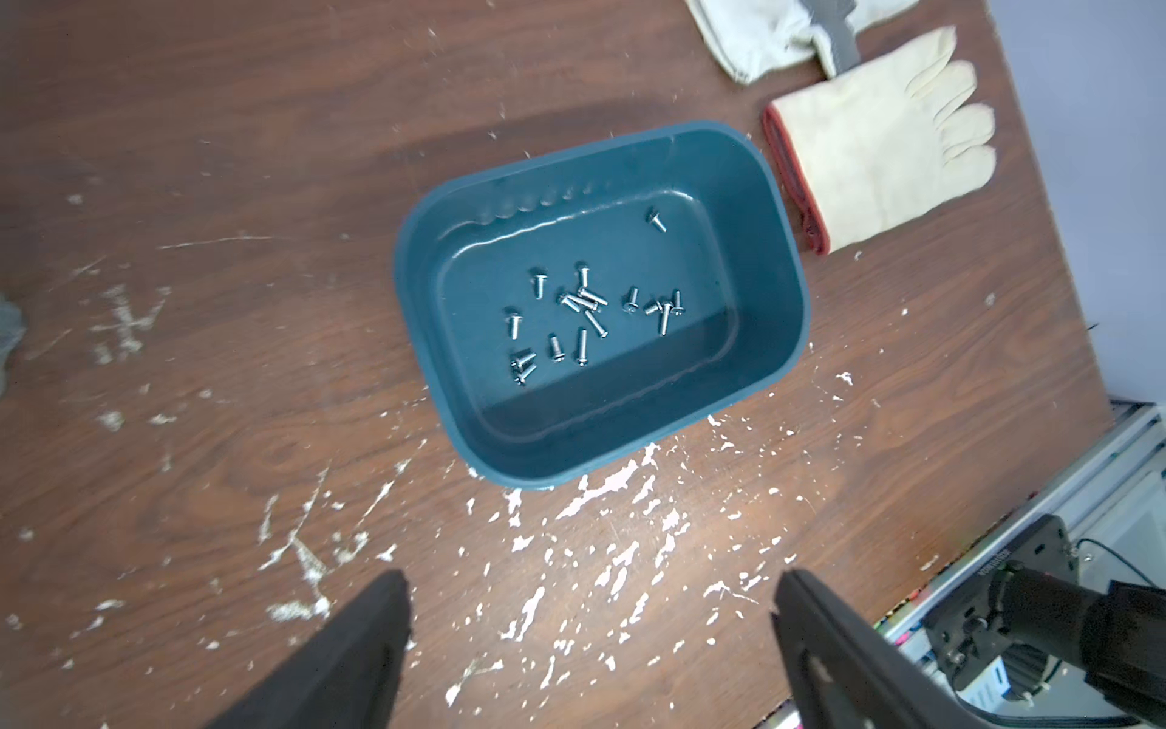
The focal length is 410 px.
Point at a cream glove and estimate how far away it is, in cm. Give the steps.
Pixel: (876, 143)
Edge pixels: (854, 69), (918, 216)
Span in pixels = √((918 - 854)² + (216 - 69)²) = 160 px
Physical span ≈ 13.4 cm
Depth = focal length × physical span / span in pixels = 410 × 13.4 / 160 = 34.3 cm
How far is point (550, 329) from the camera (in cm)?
29.1
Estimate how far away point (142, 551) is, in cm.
22.7
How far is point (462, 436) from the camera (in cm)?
21.7
